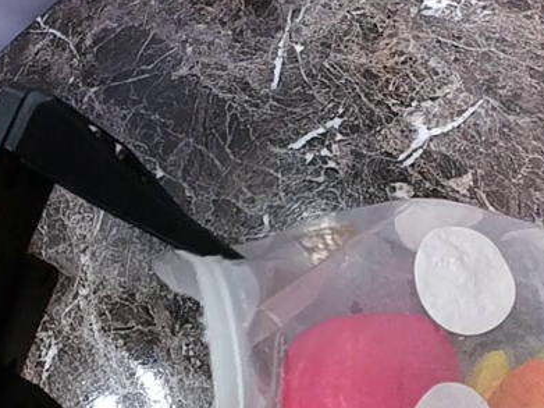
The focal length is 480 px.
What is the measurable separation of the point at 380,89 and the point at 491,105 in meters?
0.07

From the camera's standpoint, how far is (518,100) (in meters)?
0.27

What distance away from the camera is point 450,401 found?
0.516 ft

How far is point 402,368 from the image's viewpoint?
0.545ft

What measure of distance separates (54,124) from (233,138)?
0.711 feet

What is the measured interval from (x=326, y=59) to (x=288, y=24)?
2.14 inches

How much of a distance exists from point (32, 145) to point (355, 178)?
0.20 metres

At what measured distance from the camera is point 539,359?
166 millimetres

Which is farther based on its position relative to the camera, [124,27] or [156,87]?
[124,27]

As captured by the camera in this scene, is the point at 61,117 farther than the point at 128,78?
No

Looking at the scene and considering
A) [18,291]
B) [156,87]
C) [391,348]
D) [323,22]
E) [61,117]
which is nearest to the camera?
[61,117]

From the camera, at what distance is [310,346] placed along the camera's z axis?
0.591 ft

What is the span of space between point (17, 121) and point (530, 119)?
0.27 m

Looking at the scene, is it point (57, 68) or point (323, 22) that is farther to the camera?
point (57, 68)

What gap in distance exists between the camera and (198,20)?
402 mm

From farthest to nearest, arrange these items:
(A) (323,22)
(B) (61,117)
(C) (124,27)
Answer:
(C) (124,27), (A) (323,22), (B) (61,117)

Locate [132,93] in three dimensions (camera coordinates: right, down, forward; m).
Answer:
(-0.116, -0.094, 0.383)

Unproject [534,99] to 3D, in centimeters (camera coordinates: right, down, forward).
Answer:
(16.7, -6.6, 26.6)

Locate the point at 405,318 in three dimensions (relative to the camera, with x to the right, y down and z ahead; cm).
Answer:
(5.4, 4.5, 18.1)

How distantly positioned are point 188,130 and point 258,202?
0.09m

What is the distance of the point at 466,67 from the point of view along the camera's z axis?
29.2 cm

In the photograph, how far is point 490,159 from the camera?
260mm

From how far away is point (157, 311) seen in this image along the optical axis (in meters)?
0.28
